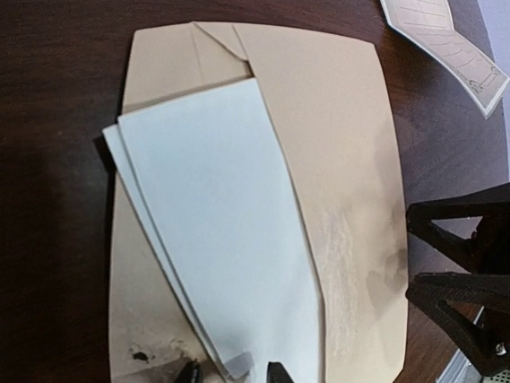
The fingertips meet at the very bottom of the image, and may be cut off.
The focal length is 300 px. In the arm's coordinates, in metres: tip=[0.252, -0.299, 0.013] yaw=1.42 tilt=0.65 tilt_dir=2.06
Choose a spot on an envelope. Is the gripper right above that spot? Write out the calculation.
Envelope: pixel (322, 80)
Spot straight below the gripper: (226, 368)
Gap right in the picture: about 0.043 m
Gap up in the picture: about 0.109 m
Picture right, in the arm's axes = (cos(yaw), sin(yaw)) = (cos(1.42), sin(1.42)) = (0.150, 0.989)
Picture up, in the arm's axes = (-sin(yaw), cos(yaw)) = (-0.989, 0.150)
Move = gap right * picture right + gap up * picture up = 0.043 * (0.150, 0.989) + 0.109 * (-0.989, 0.150) = (-0.101, 0.059) m
Target = tip + move = (0.252, -0.299) + (-0.101, 0.059) = (0.151, -0.240) m
Distance to move = sqrt((-0.101)^2 + 0.059^2) = 0.117 m
Lined up (within 0.02 m)? 0.117 >= 0.02, so no
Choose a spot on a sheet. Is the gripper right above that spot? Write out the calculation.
Sheet: pixel (421, 17)
Spot straight below the gripper: (226, 368)
Gap right in the picture: about 0.177 m
Gap up in the picture: about 0.211 m
Picture right, in the arm's axes = (cos(yaw), sin(yaw)) = (cos(1.42), sin(1.42)) = (0.150, 0.989)
Picture up, in the arm's axes = (-sin(yaw), cos(yaw)) = (-0.989, 0.150)
Move = gap right * picture right + gap up * picture up = 0.177 * (0.150, 0.989) + 0.211 * (-0.989, 0.150) = (-0.182, 0.207) m
Target = tip + move = (0.252, -0.299) + (-0.182, 0.207) = (0.070, -0.092) m
Distance to move = sqrt((-0.182)^2 + 0.207^2) = 0.276 m
Lined up (within 0.02 m)? 0.276 >= 0.02, so no
